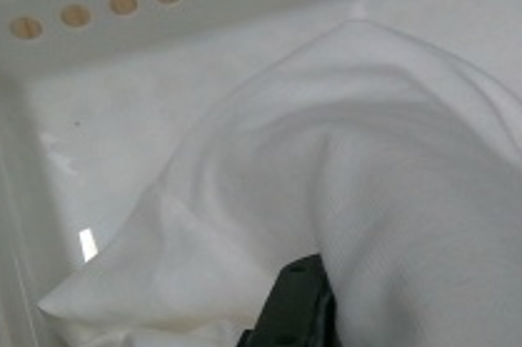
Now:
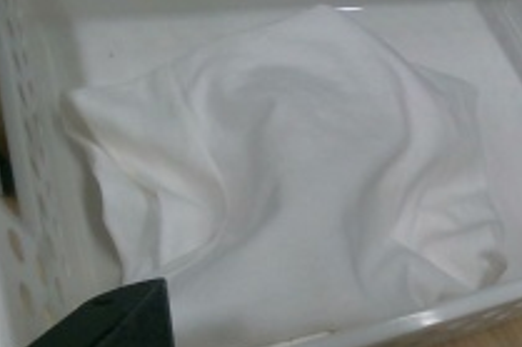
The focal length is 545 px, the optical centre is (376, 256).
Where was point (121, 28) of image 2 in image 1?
[86, 81]
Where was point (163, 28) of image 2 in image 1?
[141, 70]
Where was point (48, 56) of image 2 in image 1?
out of view
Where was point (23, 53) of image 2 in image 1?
out of view
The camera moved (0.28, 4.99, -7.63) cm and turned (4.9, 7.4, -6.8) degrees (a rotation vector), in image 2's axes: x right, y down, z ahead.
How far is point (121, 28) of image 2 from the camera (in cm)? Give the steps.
Same point in image 1: (86, 81)
Lens distortion: small
Corrected for the turn = (86, 81) rotated by (-4.9, -7.4, 6.8) degrees = (20, 81)
Shift in x = 20 − 121 = -101 px
Pixels from centre = 20 − 376 = -356 px
Depth = (focal length × move right − pixels from centre × move ahead) ÷ shift = (545 × 0.28 − (-356) × (-7.63)) ÷ (-101) = (152.6 − 2716.28) ÷ (-101) = -2563.68 ÷ (-101) = 25.4 cm
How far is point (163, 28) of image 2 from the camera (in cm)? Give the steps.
Same point in image 1: (141, 70)
Lens distortion: small
Corrected for the turn = (141, 70) rotated by (-4.9, -7.4, 6.8) degrees = (83, 79)
Shift in x = 83 − 163 = -80 px
Pixels from centre = 83 − 376 = -293 px
Depth = (focal length × move right − pixels from centre × move ahead) ÷ shift = (545 × 0.28 − (-293) × (-7.63)) ÷ (-80) = (152.6 − 2235.59) ÷ (-80) = -2082.99 ÷ (-80) = 26.0 cm
